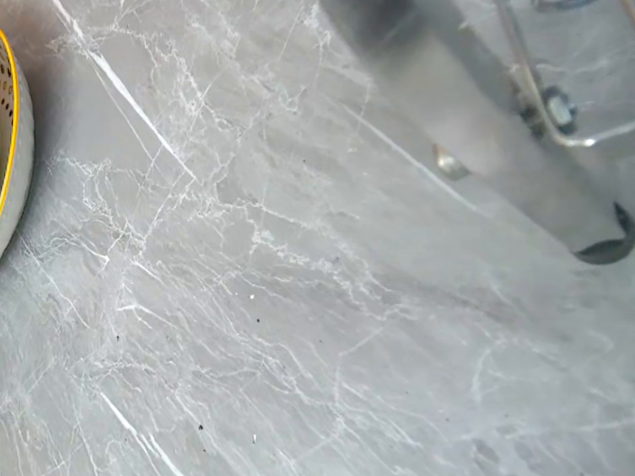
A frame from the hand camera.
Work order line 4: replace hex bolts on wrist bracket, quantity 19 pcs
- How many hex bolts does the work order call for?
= 19 pcs
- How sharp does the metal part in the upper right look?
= Rather blurry
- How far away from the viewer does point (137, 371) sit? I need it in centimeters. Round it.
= 27
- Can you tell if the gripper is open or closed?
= No, too little of the gripper is clearly visible to tell whether it is open or closed.
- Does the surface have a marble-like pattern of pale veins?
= Yes, pale veins run all across the grey surface.
